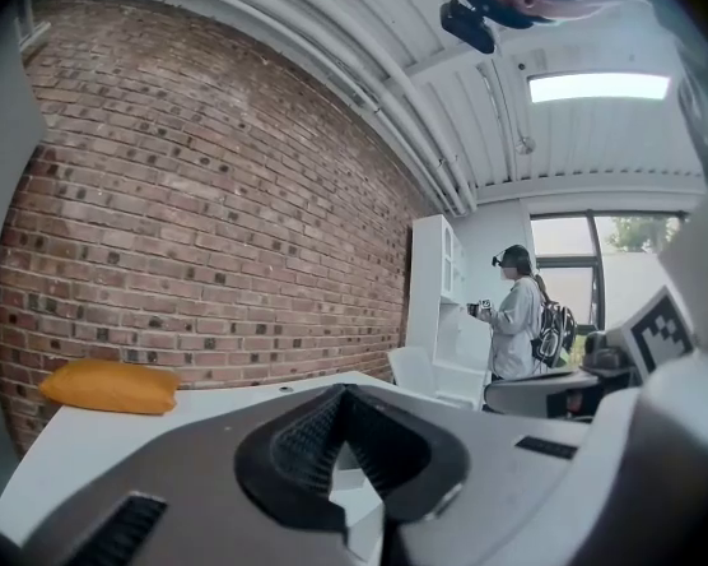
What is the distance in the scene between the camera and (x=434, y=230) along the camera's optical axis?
1499 mm

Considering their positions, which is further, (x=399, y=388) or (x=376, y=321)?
(x=376, y=321)

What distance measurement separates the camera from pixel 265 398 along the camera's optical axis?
577 millimetres

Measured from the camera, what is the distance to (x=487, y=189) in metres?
2.30

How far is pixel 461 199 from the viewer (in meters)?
2.18

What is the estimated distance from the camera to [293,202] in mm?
828

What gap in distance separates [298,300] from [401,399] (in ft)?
2.61

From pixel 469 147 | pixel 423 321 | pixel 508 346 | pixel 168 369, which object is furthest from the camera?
pixel 469 147

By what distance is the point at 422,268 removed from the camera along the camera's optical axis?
1.50 meters

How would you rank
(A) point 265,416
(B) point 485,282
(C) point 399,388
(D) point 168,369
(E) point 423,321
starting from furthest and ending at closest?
(B) point 485,282 > (E) point 423,321 > (C) point 399,388 > (D) point 168,369 > (A) point 265,416

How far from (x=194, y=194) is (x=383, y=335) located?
52.69 inches

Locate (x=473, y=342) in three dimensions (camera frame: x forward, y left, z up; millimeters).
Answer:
(1893, -1313, -635)

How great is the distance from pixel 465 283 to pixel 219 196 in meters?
2.53

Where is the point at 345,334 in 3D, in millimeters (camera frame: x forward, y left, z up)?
(1062, 45, -293)

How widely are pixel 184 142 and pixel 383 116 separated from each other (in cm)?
134.9

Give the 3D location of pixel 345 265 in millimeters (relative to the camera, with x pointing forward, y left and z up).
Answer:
(1077, 46, 97)

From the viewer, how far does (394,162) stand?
1.59 m

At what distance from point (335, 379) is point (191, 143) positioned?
120.7 centimetres

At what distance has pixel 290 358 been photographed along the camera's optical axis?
2.607 feet

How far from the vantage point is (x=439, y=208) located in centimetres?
250.7

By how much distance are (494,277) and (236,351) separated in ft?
8.95

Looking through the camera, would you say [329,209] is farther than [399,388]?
Yes

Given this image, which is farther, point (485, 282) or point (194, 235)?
point (485, 282)
